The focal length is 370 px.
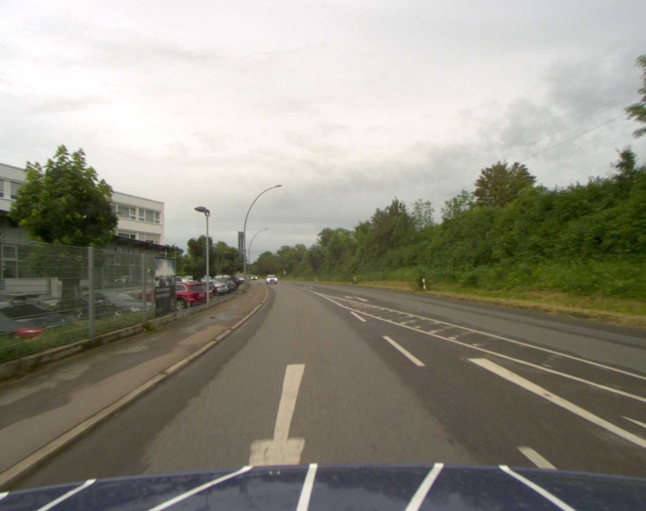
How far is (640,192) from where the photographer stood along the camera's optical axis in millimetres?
14627

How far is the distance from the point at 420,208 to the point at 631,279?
26.3m

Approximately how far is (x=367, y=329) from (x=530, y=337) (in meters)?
4.17

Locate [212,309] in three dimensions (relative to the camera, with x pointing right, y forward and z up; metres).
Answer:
(-5.16, 17.09, -2.56)

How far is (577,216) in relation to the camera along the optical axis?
17575 mm

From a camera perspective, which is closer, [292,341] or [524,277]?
[292,341]

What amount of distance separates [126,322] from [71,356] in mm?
3017

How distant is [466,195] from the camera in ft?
103

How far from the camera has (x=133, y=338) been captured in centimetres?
910

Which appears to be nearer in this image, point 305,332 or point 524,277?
point 305,332

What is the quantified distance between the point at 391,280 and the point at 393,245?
296 inches

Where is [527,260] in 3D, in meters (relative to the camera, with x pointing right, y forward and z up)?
(9.79, 18.03, -0.30)

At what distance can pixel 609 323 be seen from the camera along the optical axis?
10649mm

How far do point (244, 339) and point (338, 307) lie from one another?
341 inches

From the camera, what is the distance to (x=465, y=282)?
75.1 feet

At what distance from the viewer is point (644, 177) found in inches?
616

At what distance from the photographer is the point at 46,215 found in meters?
9.27

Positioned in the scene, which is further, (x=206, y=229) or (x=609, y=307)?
(x=206, y=229)

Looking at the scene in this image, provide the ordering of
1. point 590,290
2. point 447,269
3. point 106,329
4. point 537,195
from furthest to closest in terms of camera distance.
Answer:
1. point 447,269
2. point 537,195
3. point 590,290
4. point 106,329

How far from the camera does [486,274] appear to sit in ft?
70.9

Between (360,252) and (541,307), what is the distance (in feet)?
133

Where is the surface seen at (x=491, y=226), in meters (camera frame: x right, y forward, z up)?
(11.02, 24.78, 1.81)

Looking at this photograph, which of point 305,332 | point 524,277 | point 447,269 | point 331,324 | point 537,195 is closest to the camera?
point 305,332
